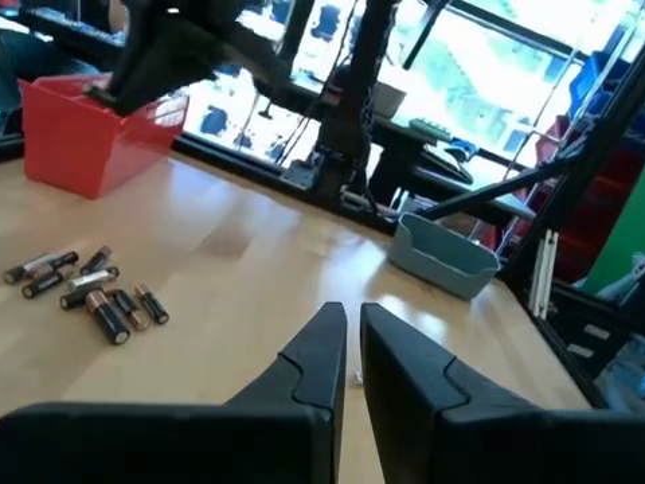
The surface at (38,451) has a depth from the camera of 4 cm.
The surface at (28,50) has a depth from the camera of 232 cm.
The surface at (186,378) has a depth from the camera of 30 cm.
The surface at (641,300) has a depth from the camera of 80 cm.
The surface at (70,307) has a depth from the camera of 32 cm.
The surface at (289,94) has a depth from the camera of 111 cm.
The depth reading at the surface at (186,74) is 33 cm.
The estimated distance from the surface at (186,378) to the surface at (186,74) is 22 cm.
